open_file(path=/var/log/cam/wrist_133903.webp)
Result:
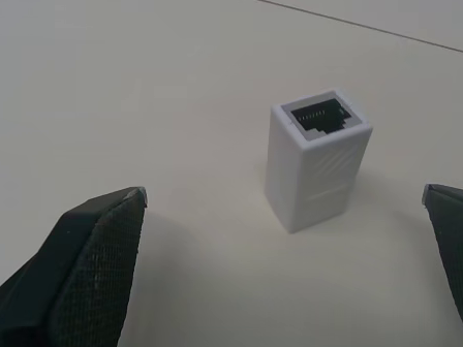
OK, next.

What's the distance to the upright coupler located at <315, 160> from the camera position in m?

0.099

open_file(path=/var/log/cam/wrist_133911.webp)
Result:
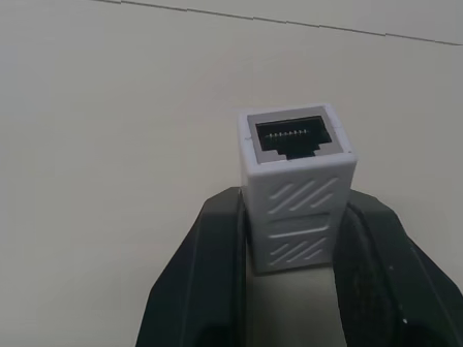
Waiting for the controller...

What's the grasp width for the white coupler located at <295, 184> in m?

0.021

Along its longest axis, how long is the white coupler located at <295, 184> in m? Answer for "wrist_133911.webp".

0.036

